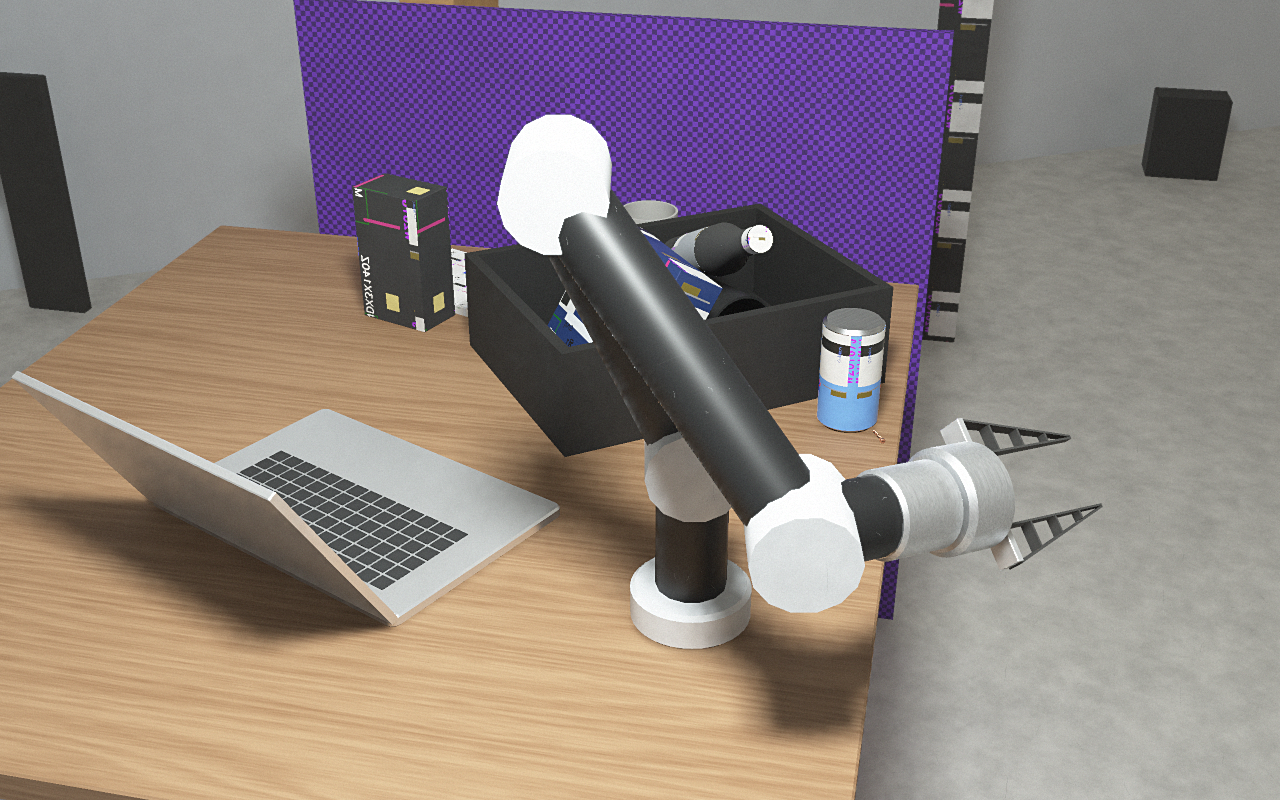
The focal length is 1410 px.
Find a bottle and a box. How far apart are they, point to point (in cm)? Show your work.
Bottle: pixel (721, 247), depth: about 159.2 cm
Box: pixel (404, 251), depth: about 171.2 cm
Offset in the image plane: about 37.8 cm
Depth offset = 171.2 - 159.2 = 12.0 cm
Total distance = sqrt(offset in the image plane^2 + depth offset^2) = sqrt(37.8^2 + 12.0^2) = 39.7 cm
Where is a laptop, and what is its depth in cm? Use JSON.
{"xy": [339, 489], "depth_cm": 139.9}
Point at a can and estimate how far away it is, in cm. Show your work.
Position in the image: (850, 369)
Opposite edges: (846, 432), (855, 308)
Size in pixels = sqrt((855 - 846)^2 + (432 - 308)^2) = 124 px
Actual size: about 13.4 cm
Depth = focal length * actual size / size in pixels = 1410 * 13.4 / 124 = 152.4 cm
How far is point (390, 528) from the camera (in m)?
1.336
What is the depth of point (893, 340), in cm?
173.0
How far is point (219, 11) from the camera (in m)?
3.742
